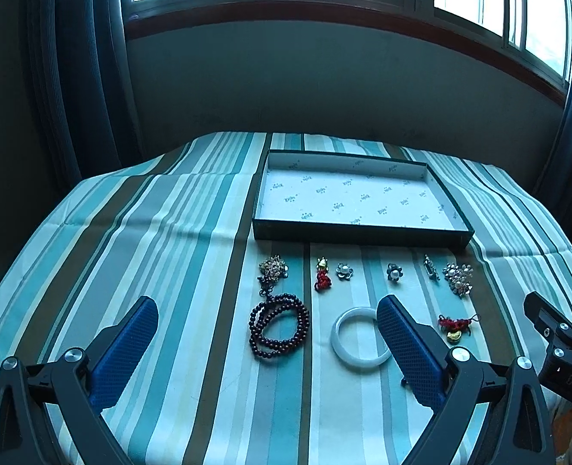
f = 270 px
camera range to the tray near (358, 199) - 43.2 cm
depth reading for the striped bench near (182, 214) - 38.7 cm
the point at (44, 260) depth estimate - 28.8 cm
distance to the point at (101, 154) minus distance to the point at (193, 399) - 49.1 cm
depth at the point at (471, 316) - 26.3 cm
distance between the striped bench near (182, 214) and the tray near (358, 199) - 28.8 cm
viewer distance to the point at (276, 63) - 72.9 cm
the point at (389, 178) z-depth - 49.0 cm
